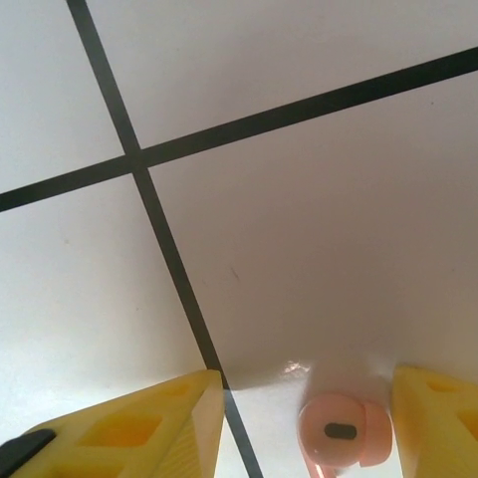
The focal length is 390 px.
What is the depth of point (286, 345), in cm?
9.3
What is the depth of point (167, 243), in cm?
8.9
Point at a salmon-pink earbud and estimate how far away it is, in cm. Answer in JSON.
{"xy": [344, 430], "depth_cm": 9.1}
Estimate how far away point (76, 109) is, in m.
0.083
